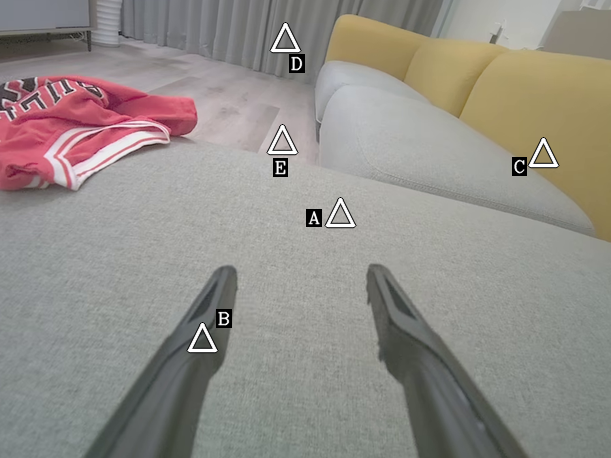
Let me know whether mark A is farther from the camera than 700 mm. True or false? false
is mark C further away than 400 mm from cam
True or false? true
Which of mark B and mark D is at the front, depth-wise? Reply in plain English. It looks like mark B is nearer.
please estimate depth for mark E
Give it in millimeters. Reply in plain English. About 1755 mm.
